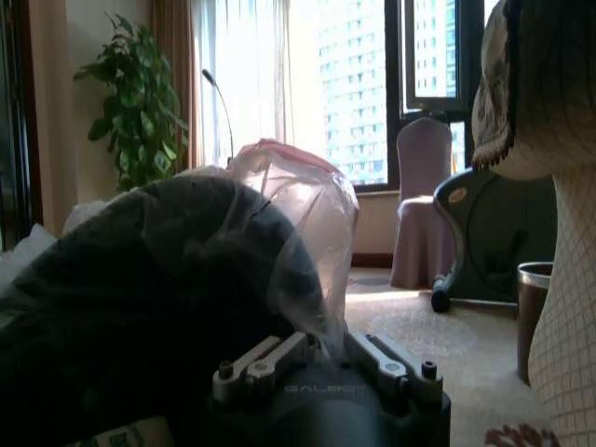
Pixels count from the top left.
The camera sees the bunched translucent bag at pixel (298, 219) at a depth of 21.3cm.
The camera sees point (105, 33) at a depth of 277.1cm.
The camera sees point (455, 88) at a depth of 232.9cm.
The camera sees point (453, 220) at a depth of 153.0cm.
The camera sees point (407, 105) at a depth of 231.6cm.
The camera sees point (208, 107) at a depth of 311.3cm.
